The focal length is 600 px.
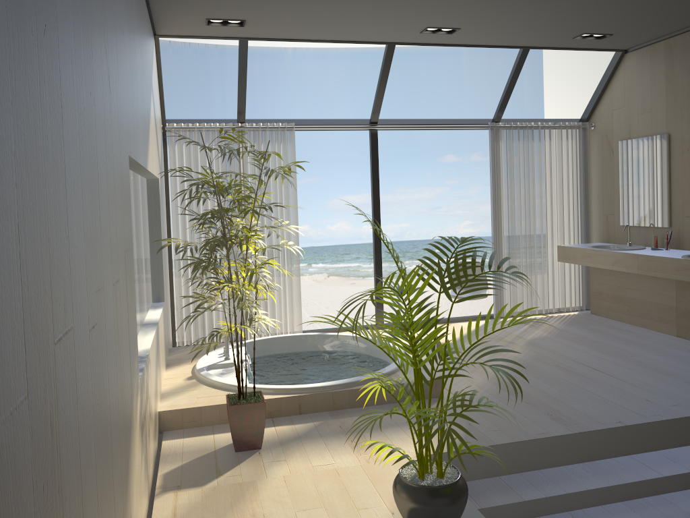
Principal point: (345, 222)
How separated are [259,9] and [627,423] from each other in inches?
144

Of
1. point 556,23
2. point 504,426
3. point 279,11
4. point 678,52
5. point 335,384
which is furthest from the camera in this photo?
point 678,52

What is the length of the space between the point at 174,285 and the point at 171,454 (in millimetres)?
2482

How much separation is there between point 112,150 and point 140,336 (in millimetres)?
1449

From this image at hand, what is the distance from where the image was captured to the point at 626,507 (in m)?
3.01

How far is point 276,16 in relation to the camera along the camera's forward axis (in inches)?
179

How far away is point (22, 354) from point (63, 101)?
23.5 inches

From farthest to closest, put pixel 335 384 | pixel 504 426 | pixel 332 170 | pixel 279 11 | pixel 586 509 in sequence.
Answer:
pixel 332 170, pixel 279 11, pixel 335 384, pixel 504 426, pixel 586 509

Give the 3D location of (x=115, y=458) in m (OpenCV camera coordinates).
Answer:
(-0.69, 0.70, 1.78)

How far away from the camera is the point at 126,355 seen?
2.15 metres

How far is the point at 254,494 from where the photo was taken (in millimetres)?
2740

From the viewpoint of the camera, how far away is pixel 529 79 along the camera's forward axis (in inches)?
643

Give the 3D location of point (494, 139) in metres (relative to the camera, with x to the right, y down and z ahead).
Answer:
(1.58, -0.88, 6.28)

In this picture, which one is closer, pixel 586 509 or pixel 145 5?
pixel 586 509

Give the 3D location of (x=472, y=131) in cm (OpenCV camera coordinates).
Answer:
(351, -252, 1650)

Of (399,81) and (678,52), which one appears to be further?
(399,81)

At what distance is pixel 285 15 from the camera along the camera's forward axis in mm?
4541

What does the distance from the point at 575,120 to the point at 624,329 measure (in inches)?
93.1

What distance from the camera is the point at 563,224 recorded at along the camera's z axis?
256 inches

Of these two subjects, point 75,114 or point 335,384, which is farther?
point 335,384

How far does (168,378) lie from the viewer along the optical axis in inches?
166

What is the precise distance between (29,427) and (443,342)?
4850 millimetres

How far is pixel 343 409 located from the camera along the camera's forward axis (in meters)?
3.82
